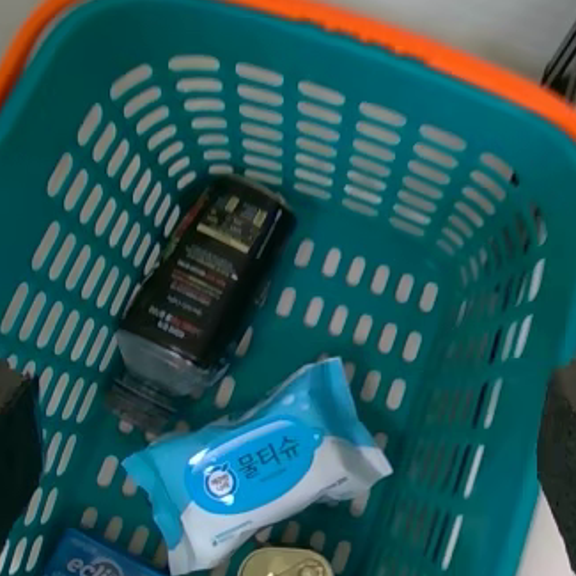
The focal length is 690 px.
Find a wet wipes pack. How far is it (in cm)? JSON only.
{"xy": [222, 481], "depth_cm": 40.3}
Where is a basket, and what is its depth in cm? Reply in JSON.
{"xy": [442, 183], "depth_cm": 40.2}
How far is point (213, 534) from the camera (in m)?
0.402
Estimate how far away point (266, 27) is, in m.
0.326
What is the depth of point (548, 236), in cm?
33.7
